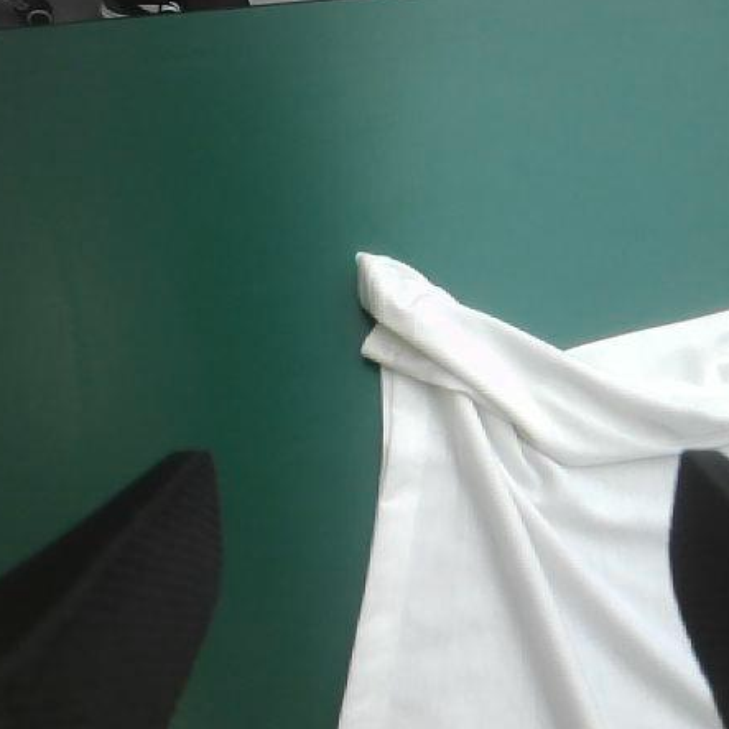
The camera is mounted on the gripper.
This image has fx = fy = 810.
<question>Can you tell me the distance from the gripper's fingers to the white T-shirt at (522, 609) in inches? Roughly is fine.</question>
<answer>12</answer>
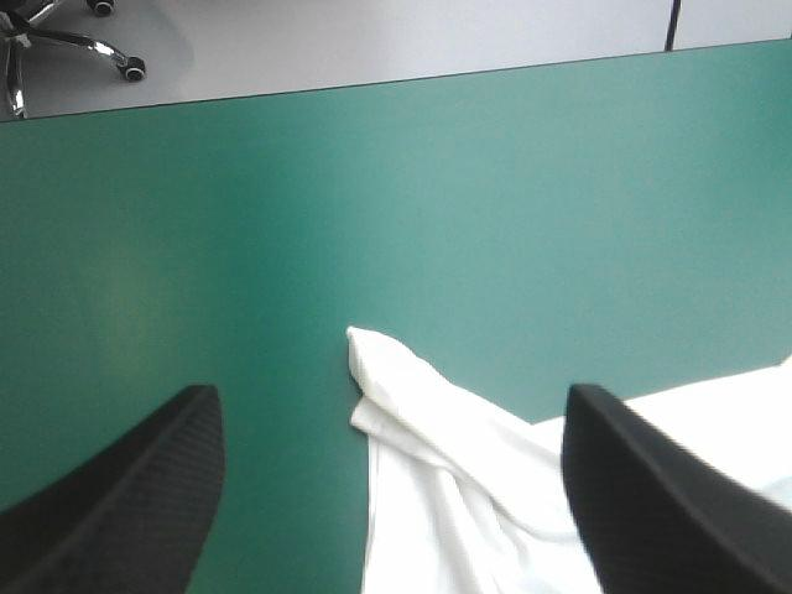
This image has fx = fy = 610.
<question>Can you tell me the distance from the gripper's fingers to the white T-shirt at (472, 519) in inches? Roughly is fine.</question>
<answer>11</answer>
